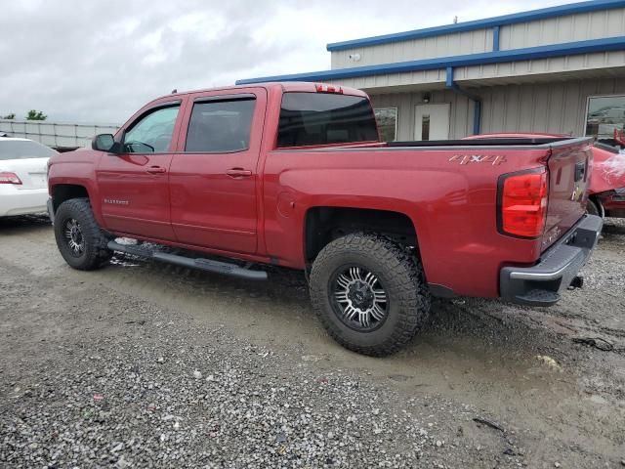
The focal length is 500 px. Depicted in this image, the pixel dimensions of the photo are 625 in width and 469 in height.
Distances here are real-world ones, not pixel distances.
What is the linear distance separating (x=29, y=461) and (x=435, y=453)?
2.01 m

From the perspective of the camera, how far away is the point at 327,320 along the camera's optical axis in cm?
369

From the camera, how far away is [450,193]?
3.00 m

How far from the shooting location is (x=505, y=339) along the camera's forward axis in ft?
12.8

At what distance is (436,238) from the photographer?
3.12 metres

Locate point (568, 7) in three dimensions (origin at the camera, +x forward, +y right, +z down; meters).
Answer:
(12.43, 6.33, -5.61)

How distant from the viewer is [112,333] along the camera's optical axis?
4.03 m

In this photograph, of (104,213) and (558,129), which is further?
(558,129)

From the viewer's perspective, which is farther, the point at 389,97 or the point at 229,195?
the point at 389,97

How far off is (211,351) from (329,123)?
2.24 meters

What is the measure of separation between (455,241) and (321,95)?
2086 millimetres

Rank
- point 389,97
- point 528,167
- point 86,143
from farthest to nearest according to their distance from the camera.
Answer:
point 86,143 > point 389,97 > point 528,167

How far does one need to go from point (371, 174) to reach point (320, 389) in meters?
1.42

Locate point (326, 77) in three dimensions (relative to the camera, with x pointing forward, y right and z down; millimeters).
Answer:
(13234, 372, -4121)

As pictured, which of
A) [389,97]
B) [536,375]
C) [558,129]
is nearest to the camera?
[536,375]

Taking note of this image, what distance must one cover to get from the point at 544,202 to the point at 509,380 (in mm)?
1204

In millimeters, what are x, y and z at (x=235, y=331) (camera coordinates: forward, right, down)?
(4070, -620, 786)

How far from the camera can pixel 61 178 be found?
18.9 feet

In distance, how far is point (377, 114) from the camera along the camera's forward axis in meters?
14.0

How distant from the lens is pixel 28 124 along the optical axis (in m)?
23.8

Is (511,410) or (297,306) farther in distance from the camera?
(297,306)

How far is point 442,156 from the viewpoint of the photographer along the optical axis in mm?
3043

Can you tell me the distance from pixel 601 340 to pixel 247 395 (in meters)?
2.70
